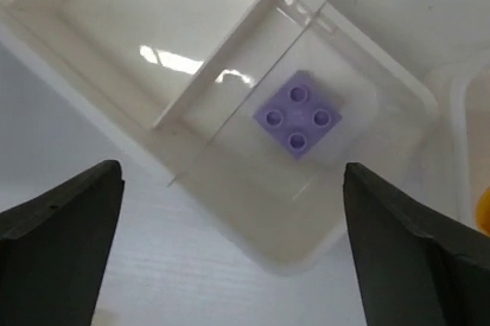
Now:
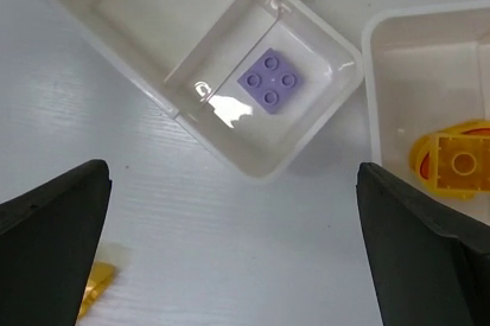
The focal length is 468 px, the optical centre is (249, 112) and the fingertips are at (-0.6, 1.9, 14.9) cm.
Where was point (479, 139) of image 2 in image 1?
out of view
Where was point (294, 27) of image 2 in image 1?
[331, 44]
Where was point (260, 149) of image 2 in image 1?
[283, 218]
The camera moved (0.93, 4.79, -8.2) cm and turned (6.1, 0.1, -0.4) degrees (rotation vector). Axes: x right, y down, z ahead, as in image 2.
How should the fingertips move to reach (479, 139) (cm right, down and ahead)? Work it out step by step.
Same point in image 1: out of view, so can't triangulate
Depth ≈ 25.7 cm
Right of the camera ≈ 12.8 cm
Down from the camera ≈ 1.5 cm
Offset = (right, down, depth) − fingertips = (12.8, 1.5, 25.7) − (-0.6, 1.9, 14.9) = (13.4, -0.4, 10.8) cm
Between the fingers? no
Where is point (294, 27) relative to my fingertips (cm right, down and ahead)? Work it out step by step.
Same point in image 1: (331, 44)
Lens distortion: small
Corrected for the turn = (331, 44) rotated by (-6.1, -0.1, 0.4) degrees = (330, 95)
Shift in y = 95 − 27 = 68 px
Pixels from centre = 95 − 112 = -17 px
Depth = (focal length × move down − pixels from centre × move ahead) / shift = (468 × 4.79 − (-17) × (-8.2)) / 68 = (2241.72 − 139.4) / 68 = 2102.32 / 68 = 30.9 cm
Right of the camera = (x − centre x) × depth / focal length = (294 − 249) × 30.9 / 468 = 3.0 cm
Down from the camera = (y − centre y) × depth / focal length = (27 − 112) × 30.9 / 468 = -5.6 cm
Offset = (right, down, depth) − fingertips = (3.0, -5.6, 30.9) − (-0.6, 1.9, 14.9) = (3.6, -7.5, 16.0) cm
Between the fingers? no
